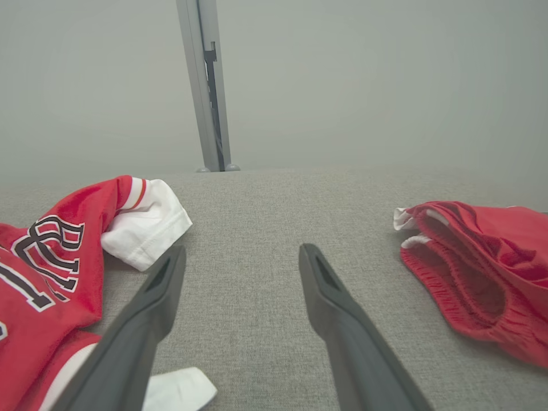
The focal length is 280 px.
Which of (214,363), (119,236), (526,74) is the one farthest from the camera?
(526,74)

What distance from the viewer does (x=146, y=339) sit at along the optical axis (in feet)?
0.216

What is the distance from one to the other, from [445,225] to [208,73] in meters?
0.555

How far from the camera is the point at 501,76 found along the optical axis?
641 millimetres

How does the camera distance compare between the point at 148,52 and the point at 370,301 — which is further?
the point at 148,52

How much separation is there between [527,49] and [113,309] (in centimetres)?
84.3

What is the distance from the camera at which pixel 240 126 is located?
2.164 feet

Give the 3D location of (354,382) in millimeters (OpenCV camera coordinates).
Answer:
(18, 40, 63)

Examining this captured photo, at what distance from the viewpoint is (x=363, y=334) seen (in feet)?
0.235

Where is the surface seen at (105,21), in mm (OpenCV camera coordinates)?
(-324, -356, 524)

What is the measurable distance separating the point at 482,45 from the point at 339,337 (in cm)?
74.5

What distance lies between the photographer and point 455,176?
1.276ft

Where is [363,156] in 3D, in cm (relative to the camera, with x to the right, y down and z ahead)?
(20.9, -11.6, 71.7)

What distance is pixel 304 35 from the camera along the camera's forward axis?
57.6cm

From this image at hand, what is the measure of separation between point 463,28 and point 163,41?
577 mm

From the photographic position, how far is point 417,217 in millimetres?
236

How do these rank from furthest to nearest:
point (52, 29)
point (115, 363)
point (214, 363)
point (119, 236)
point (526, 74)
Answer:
point (526, 74) → point (52, 29) → point (119, 236) → point (214, 363) → point (115, 363)

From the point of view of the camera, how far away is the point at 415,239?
0.765 feet

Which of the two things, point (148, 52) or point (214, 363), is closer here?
point (214, 363)

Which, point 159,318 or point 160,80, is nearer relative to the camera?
point 159,318

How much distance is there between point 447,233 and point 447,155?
60.0 centimetres

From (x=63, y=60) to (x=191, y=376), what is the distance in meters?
0.687

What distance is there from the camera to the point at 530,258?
0.162 metres
